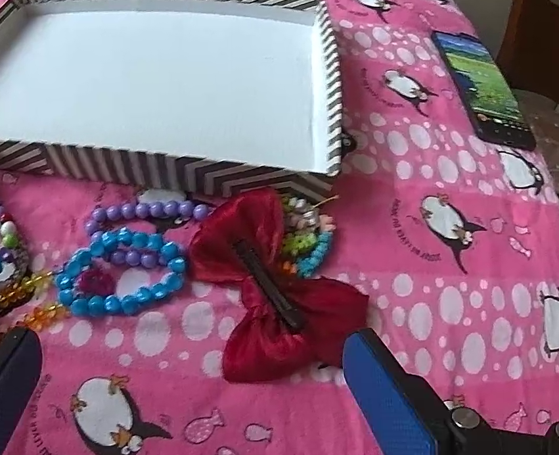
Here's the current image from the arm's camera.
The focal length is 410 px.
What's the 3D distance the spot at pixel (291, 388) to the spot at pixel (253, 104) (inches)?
Looks like 8.2 inches.
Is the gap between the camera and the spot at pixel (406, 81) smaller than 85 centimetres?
yes
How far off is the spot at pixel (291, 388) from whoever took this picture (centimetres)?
Looks like 20.1 centimetres.
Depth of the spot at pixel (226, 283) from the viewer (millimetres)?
The depth is 220 millimetres.
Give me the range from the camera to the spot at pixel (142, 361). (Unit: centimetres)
Around 19.6 centimetres.
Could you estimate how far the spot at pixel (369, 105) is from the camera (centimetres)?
Approximately 32.1 centimetres.
